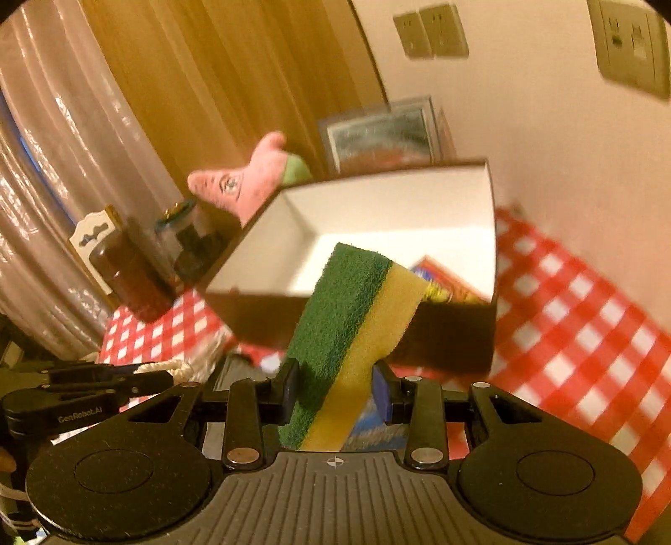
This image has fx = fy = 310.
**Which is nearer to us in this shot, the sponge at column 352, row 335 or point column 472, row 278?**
Closer: the sponge at column 352, row 335

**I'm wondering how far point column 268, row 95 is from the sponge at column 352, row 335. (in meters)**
0.594 m

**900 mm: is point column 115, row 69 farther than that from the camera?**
No.

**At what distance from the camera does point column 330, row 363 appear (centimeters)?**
Its depth is about 12.5 cm.

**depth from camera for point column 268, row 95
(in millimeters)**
Around 534 mm.

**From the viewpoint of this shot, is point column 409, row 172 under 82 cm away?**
Yes.

